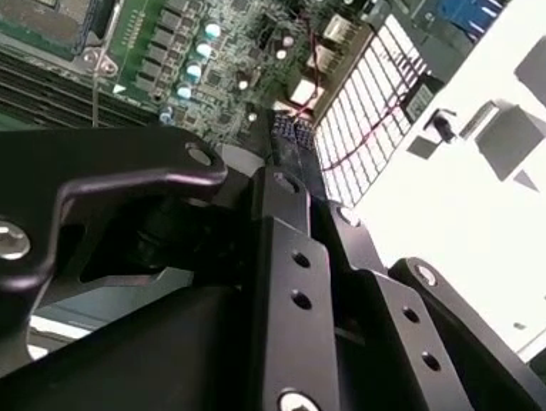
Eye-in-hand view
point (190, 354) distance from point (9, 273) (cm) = 3
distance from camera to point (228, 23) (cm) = 32
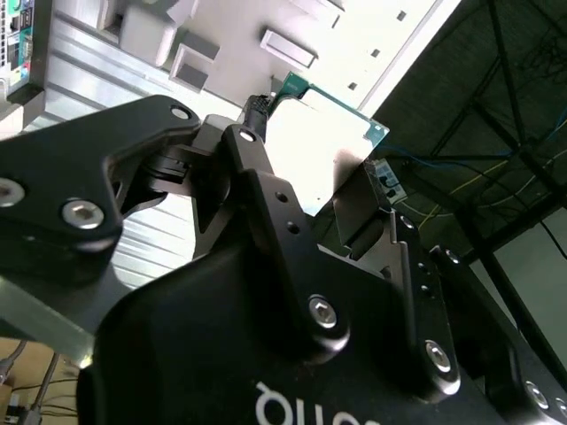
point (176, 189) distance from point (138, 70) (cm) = 32
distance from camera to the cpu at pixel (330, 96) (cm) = 13
